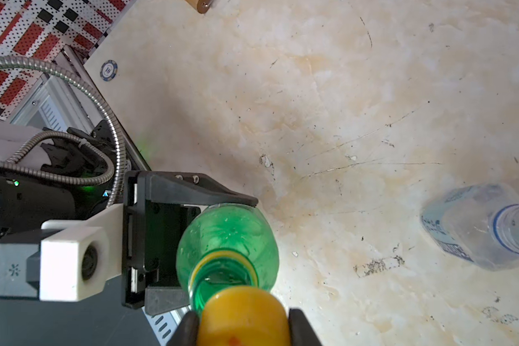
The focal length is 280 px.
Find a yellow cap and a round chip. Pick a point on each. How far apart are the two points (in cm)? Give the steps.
Yellow cap: pixel (245, 336), depth ≈ 8.1 cm
Round chip: pixel (108, 70), depth ≈ 54.8 cm
Gap in the image plane ≈ 34.6 cm
Depth gap = 54.8 - 8.1 = 46.7 cm
Straight-line distance = √(gap in the image plane² + depth gap²) = √(34.6² + 46.7²) = 58.1 cm
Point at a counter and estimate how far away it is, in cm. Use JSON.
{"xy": [406, 74], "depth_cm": 36.7}
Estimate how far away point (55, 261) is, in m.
0.143
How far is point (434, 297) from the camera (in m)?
0.321
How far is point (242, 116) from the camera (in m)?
0.438
